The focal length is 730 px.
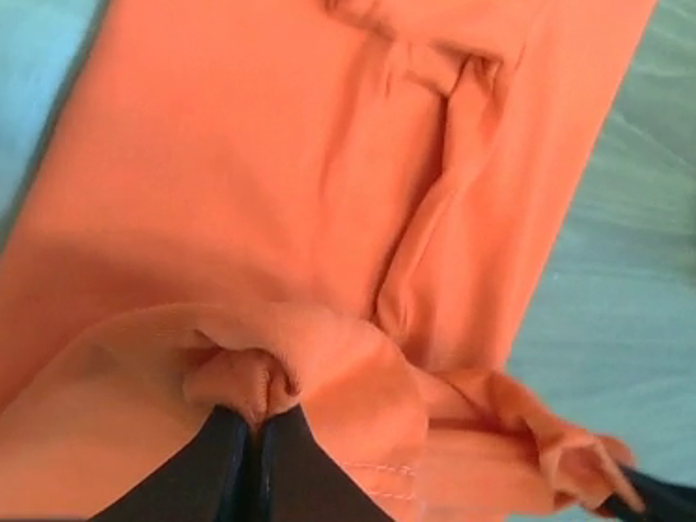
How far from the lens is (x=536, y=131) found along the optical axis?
31.0 cm

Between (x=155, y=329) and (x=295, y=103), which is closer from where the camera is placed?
(x=155, y=329)

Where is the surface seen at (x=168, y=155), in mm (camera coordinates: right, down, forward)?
(-54, -31, 218)

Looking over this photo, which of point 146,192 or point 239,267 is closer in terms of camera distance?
point 146,192

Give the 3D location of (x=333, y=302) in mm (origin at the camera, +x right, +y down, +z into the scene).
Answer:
(-6, 16, 270)

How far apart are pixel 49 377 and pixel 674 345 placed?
15.73 inches

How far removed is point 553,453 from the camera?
22.7cm

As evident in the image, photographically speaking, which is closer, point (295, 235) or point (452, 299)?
point (295, 235)

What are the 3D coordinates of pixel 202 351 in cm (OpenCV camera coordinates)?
(-3.0, 1.9, 14.9)

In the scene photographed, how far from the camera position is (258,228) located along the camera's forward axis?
243 millimetres

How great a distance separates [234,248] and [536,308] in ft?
0.592

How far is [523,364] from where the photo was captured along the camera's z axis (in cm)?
36.6

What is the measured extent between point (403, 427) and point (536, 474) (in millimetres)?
74

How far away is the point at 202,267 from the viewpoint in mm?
231

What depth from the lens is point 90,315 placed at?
0.211 metres

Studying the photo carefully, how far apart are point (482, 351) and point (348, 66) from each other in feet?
0.433

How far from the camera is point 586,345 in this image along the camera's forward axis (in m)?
0.399

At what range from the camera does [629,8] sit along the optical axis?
327 mm

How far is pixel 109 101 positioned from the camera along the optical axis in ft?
0.667

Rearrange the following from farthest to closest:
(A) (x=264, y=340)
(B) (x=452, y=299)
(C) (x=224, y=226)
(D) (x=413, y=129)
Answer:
(B) (x=452, y=299), (D) (x=413, y=129), (C) (x=224, y=226), (A) (x=264, y=340)

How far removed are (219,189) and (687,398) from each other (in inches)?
15.29

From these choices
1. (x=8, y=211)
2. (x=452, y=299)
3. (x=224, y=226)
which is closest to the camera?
(x=8, y=211)
